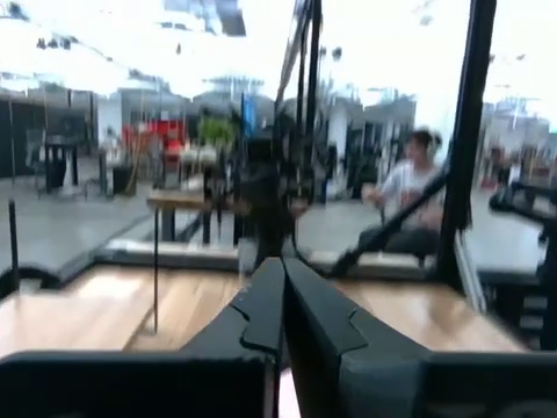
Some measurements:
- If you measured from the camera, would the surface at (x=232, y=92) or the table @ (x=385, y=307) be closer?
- It looks like the table @ (x=385, y=307) is nearer.
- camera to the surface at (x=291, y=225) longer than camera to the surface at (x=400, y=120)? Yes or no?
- No.
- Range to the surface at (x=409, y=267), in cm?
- 83.7 centimetres, roughly.
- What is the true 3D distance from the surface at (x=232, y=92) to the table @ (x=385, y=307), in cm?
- Best guess: 430.3 centimetres.
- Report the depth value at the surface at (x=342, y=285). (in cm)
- Somewhere near 76.5 centimetres.
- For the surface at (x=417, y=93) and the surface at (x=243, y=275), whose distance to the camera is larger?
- The farther one is the surface at (x=417, y=93).
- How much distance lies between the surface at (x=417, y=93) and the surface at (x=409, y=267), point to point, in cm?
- approx 391.0 centimetres
